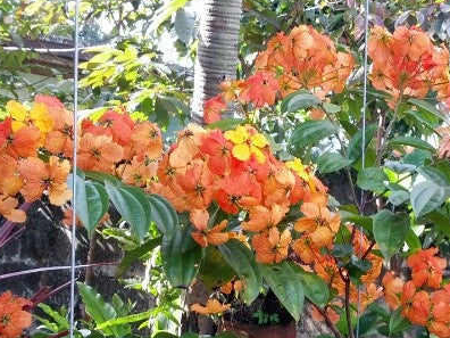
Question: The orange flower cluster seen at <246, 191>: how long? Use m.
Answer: approximately 0.226 meters

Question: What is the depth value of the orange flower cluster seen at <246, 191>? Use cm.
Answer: approximately 134.5 centimeters

